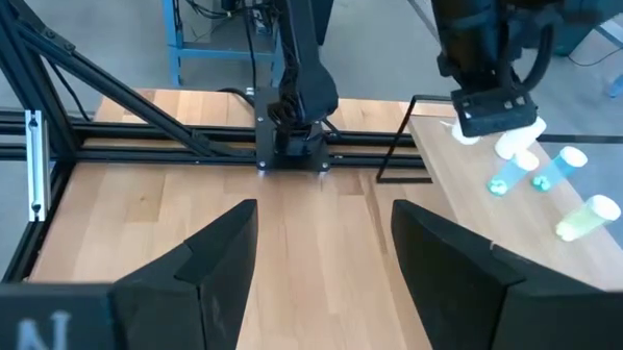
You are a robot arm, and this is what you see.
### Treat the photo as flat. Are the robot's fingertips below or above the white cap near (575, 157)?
below

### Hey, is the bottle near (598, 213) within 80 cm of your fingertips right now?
yes

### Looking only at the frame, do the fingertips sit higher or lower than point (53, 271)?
higher

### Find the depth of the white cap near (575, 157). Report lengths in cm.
about 39.6 cm

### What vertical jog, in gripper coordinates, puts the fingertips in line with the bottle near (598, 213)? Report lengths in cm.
12.0 cm down

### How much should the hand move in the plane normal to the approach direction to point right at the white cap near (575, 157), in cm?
33.5 cm right, 8.2 cm down

